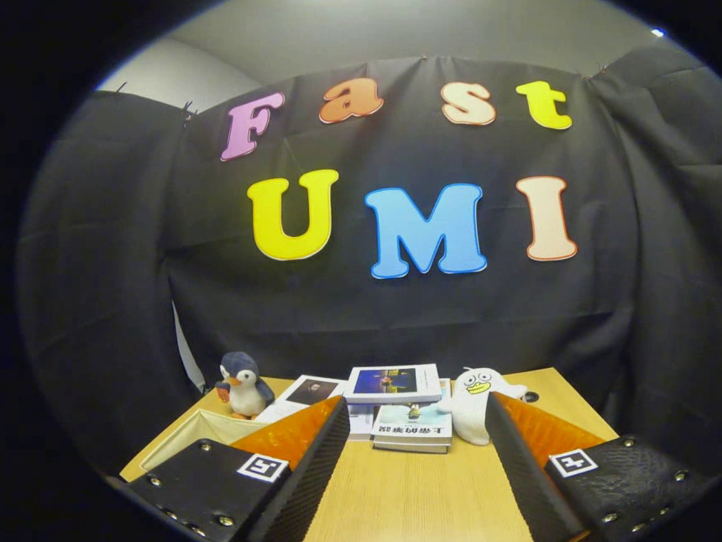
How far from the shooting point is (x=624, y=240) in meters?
0.63

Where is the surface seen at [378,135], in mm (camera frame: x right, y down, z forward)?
(35, -537, 851)

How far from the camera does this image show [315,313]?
966 mm

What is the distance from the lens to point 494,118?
0.75 metres

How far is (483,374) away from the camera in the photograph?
0.53 m

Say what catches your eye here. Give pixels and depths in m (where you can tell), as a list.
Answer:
- penguin plush (243, 385): 0.616 m
- open storage box (201, 429)
- white duck plush (477, 402): 0.479 m
- wooden bench (408, 508)

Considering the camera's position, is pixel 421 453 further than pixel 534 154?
No

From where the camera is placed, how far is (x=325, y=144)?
35.14 inches

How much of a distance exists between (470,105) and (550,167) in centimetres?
38.3

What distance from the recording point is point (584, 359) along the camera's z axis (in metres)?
0.69

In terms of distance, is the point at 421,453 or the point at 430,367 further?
the point at 430,367

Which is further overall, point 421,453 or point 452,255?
point 452,255

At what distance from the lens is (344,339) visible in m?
0.96

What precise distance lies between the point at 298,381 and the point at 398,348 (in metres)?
0.37

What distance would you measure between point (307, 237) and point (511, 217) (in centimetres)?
68.0

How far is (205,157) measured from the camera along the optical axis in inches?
38.94

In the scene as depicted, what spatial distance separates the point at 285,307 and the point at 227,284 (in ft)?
0.92

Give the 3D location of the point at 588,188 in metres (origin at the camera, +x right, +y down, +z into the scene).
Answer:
(0.770, -0.363, 0.683)
